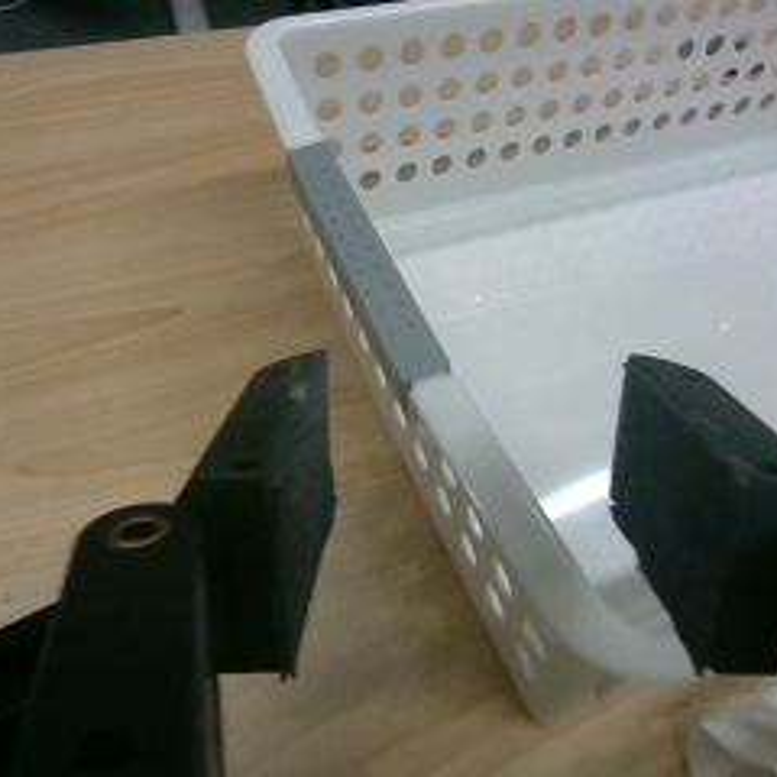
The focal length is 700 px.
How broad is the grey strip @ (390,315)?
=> 12 mm
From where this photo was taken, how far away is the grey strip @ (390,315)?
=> 146 mm
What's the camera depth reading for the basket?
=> 313 mm
